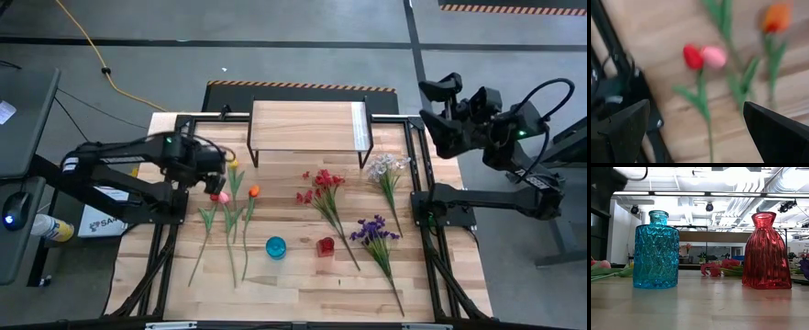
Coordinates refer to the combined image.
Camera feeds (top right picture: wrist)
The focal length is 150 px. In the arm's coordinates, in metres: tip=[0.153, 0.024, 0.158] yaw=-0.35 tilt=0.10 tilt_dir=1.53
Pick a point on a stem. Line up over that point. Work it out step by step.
Stem: at (710, 131)
Where the gripper would land: (694, 70)
Gap right in the image: about 0.035 m
Gap up in the image: about -0.133 m
Image right, in the arm's axes = (cos(yaw), sin(yaw)) = (cos(-0.35), sin(-0.35)) = (0.939, -0.343)
Image up, in the arm's axes = (-sin(yaw), cos(yaw)) = (0.343, 0.939)
Move = gap right * image right + gap up * image up = 0.035 * (0.939, -0.343) + (-0.133) * (0.343, 0.939) = (-0.013, -0.137) m
New position = tip + move = (0.153, 0.024) + (-0.013, -0.137) = (0.140, -0.113) m
Length of the move = sqrt((-0.013)^2 + (-0.137)^2) = 0.138 m
Lined up to begin with (within 0.02 m)? 0.138 >= 0.02, so no
